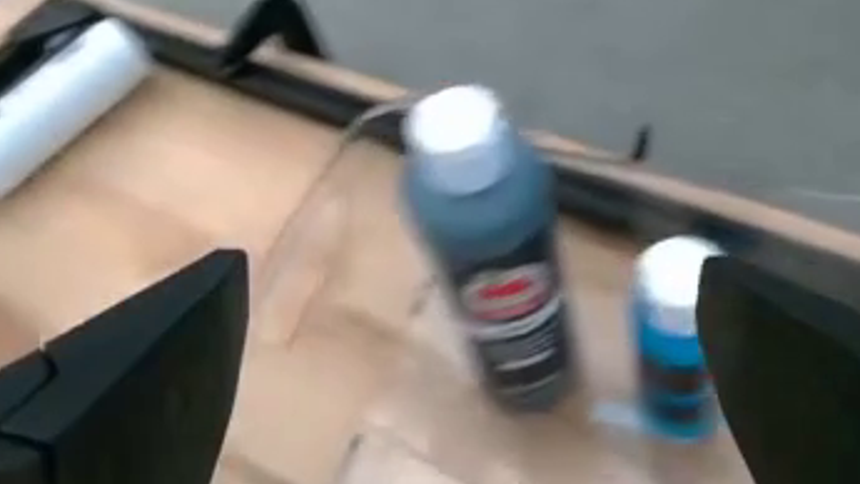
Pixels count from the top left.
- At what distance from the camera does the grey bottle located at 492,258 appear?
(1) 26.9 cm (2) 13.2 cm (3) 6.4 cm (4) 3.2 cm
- 1
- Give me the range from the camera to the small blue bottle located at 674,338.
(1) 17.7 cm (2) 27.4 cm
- 2
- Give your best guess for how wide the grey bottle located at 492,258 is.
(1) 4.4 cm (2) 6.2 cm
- 1
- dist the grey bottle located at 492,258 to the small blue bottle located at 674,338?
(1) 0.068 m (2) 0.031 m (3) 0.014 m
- 1
